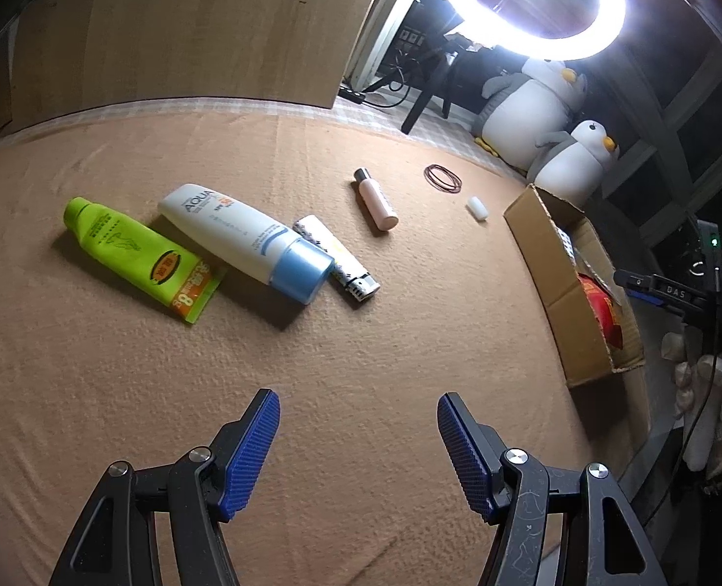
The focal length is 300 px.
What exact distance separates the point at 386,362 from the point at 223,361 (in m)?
0.11

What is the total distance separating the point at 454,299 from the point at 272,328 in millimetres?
160

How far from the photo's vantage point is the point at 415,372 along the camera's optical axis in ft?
0.70

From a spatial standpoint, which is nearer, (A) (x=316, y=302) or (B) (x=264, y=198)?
(A) (x=316, y=302)

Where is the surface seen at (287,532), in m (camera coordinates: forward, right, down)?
(0.129, -0.042, 0.136)

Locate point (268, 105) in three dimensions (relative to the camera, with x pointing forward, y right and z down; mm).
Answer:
(332, -121, -251)

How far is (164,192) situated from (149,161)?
0.183 ft

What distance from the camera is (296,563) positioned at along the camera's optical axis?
12.0cm

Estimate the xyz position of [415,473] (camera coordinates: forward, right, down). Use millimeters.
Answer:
(174, 37, 120)

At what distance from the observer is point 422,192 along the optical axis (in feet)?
1.08

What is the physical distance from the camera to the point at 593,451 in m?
0.24

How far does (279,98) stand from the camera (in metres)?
0.34

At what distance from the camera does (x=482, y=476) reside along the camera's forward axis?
0.216 ft

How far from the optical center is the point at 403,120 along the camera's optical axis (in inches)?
17.21

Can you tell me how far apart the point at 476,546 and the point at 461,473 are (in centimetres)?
16.1

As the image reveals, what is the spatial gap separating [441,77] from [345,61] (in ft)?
0.48

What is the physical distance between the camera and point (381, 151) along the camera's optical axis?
34.6cm

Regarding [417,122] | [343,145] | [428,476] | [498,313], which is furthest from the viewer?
[417,122]

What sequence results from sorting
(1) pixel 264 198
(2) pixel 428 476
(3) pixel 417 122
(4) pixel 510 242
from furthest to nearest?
1. (3) pixel 417 122
2. (4) pixel 510 242
3. (1) pixel 264 198
4. (2) pixel 428 476

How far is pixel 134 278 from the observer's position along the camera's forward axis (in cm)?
16.1

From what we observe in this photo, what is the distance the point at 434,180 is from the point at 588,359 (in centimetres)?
27.9

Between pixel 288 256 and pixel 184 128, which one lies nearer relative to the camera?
pixel 288 256

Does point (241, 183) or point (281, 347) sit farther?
point (241, 183)
